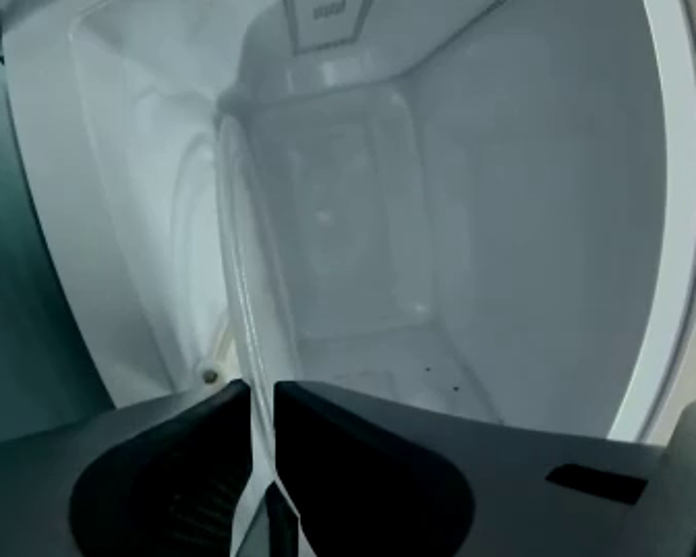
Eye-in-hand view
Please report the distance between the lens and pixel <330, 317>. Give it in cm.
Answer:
Close to 37 cm.
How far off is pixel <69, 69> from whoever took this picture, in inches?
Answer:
2 in from the camera.
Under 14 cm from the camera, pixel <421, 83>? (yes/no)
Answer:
No
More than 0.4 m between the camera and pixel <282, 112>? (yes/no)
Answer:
No
